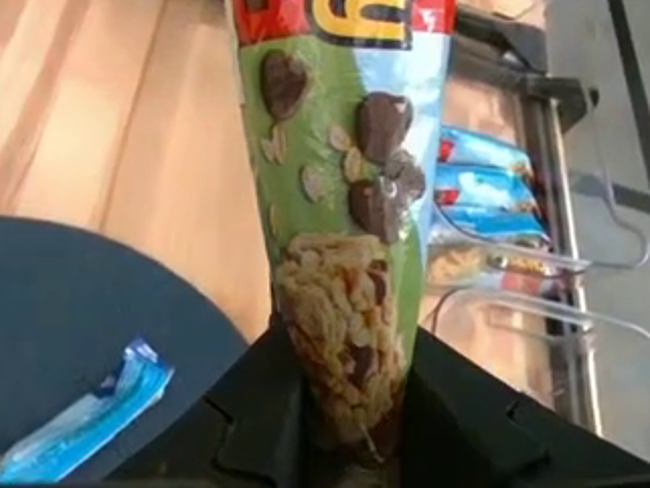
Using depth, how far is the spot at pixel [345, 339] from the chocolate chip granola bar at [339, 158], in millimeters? Roughly 23 mm
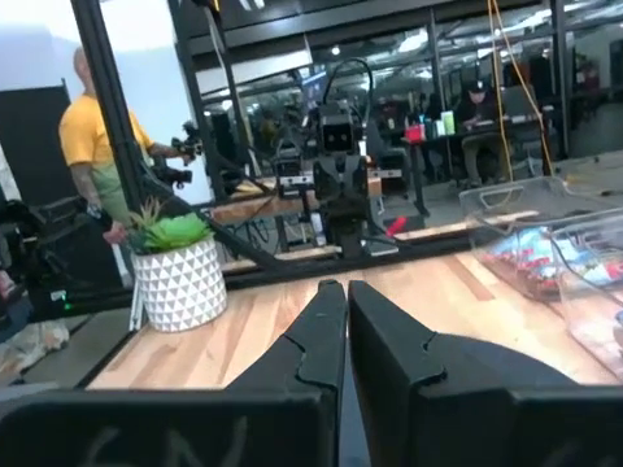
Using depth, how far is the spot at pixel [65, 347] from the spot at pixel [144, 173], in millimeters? Roughly 2678 mm
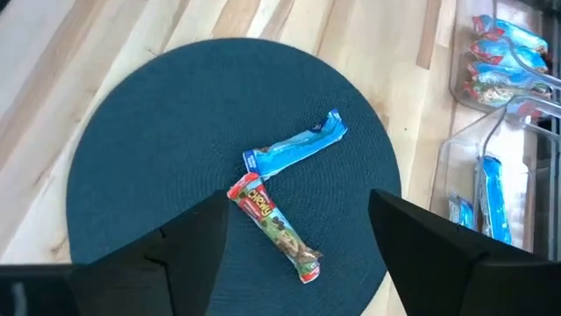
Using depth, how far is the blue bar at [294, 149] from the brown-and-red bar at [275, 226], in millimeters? Roughly 87 mm
